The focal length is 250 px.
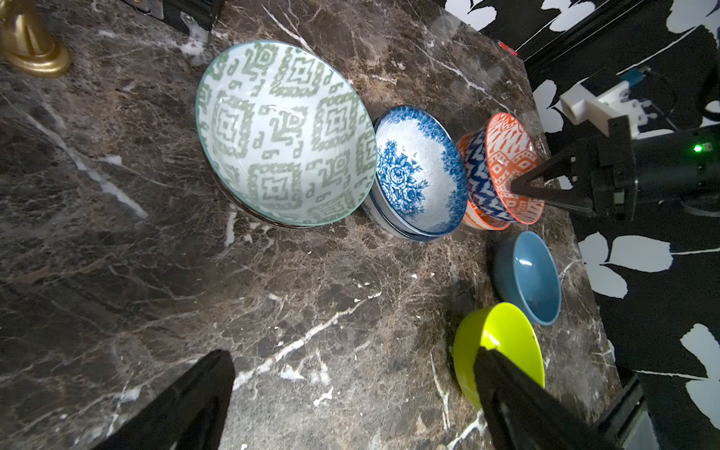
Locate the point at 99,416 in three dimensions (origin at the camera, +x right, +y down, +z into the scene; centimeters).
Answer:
(-14.1, 10.4, 14.0)

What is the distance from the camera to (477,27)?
1.841 ft

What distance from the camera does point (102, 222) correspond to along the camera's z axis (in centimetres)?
15.9

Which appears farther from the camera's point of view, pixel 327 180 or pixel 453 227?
pixel 453 227

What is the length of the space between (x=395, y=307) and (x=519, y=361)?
16.6cm

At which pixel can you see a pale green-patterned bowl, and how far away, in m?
(284, 132), 0.203 m

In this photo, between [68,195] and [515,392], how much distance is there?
244 mm

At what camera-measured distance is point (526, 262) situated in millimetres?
379

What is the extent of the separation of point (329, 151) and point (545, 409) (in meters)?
0.190

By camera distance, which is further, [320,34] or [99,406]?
[320,34]

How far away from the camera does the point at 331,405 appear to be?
0.204 meters

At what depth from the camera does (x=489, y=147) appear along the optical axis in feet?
0.976

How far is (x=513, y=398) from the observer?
0.075 m

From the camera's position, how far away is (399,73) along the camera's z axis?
358 millimetres

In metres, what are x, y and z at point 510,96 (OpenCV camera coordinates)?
(0.338, -0.246, 0.543)

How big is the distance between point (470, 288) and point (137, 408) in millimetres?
333

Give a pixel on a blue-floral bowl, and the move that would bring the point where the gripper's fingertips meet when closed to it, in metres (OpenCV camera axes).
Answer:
(420,171), offset (0.074, -0.099, 0.181)

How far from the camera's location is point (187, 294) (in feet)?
0.568

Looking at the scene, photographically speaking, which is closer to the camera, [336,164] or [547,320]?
[336,164]
